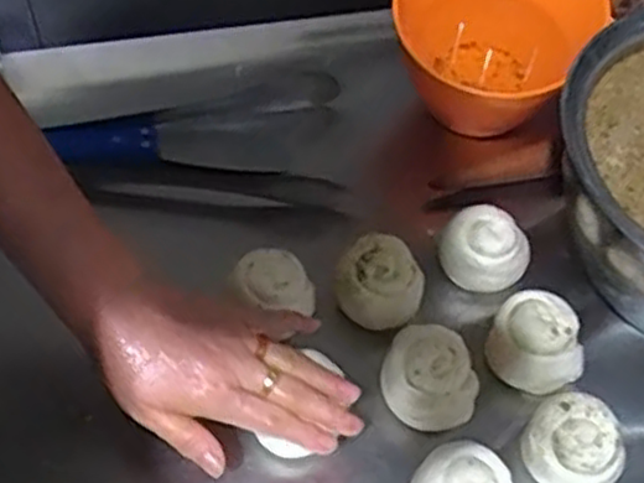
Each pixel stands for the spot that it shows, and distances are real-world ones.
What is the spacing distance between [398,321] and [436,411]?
0.228 feet

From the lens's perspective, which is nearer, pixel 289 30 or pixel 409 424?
pixel 409 424

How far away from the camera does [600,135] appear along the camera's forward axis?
1.881 feet

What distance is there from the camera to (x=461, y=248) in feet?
1.982

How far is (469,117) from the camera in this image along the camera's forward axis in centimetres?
67.0

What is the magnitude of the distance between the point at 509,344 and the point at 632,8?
319 millimetres

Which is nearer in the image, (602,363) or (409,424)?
(409,424)

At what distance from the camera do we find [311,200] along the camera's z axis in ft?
2.112

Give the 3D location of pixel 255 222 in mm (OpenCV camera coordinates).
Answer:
(-50, -15, 653)

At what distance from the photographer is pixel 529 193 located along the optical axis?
2.273ft

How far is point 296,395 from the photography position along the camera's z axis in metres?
0.506

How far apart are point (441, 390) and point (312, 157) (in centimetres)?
25.3

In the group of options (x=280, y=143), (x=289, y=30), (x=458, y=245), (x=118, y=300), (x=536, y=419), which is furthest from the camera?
(x=289, y=30)

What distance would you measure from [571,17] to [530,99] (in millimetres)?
91

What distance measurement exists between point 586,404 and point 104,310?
0.959 ft

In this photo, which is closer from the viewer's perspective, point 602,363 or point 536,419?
point 536,419

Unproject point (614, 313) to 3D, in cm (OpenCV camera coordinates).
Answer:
(21.5, 5.3, 63.1)

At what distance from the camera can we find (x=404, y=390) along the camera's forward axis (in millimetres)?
543

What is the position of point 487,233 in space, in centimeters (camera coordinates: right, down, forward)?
(11.5, -0.6, 59.7)

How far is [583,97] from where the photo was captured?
22.38 inches

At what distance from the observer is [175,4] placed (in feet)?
3.966

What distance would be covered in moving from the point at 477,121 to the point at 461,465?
0.937ft

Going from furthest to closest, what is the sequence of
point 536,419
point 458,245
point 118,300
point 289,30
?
point 289,30 → point 458,245 → point 536,419 → point 118,300
